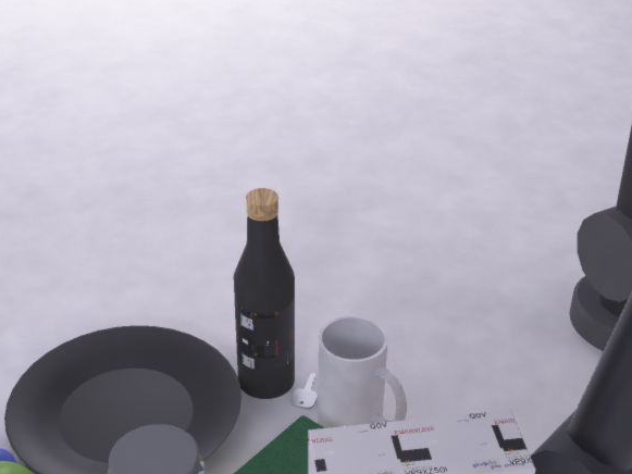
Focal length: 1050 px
In this image, the depth of the mug @ <355, 379> is roughly 99 cm.
Along the camera's viewing axis, the bottle @ <264, 303> is 102 cm out.
Seen from the camera, the key @ <305, 395> lies at a depth of 109 cm.
In this photo, of pixel <604, 55> and the jar @ <157, 466>, the one closer to the camera is the jar @ <157, 466>.
